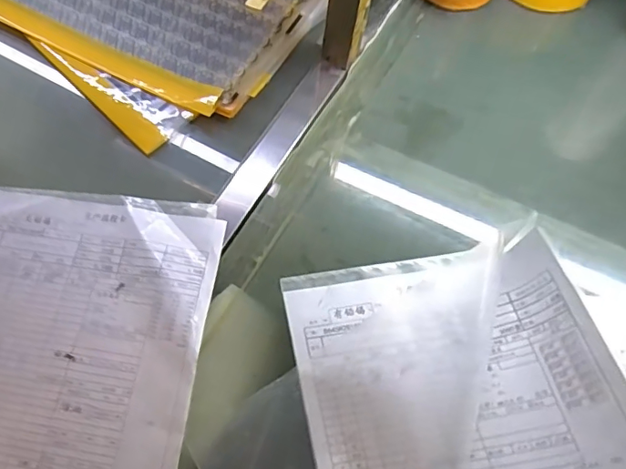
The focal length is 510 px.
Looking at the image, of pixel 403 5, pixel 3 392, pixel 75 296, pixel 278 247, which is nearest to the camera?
pixel 3 392

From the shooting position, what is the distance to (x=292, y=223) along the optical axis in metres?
0.448

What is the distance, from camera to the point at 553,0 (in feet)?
1.870

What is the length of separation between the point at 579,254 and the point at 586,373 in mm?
128

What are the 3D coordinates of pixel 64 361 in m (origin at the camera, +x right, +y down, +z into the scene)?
(-0.192, 0.098, 0.368)

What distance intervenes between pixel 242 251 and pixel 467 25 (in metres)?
0.365

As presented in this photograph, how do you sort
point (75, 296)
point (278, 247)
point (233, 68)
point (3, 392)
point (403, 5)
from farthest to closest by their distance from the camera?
point (403, 5)
point (233, 68)
point (278, 247)
point (75, 296)
point (3, 392)

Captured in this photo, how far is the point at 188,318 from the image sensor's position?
0.386 m

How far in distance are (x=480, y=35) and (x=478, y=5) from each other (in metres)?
0.031

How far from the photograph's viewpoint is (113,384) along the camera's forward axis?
1.198 feet

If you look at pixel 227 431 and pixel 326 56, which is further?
pixel 326 56

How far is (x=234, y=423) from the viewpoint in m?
0.360

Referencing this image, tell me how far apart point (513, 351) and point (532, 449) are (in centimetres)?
6.4

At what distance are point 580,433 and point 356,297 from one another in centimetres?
16.4

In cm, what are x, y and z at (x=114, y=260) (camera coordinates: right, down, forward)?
(-16.7, 2.2, 40.6)

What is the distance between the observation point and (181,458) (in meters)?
0.345

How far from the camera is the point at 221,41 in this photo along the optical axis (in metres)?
0.517

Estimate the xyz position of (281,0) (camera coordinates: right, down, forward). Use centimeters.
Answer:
(-3.8, -24.7, 54.6)

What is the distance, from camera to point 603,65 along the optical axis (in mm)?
597

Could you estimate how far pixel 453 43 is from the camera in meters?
0.568

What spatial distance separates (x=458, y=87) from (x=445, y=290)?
8.83 inches

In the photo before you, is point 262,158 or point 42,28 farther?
point 42,28

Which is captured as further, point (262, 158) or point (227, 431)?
point (262, 158)
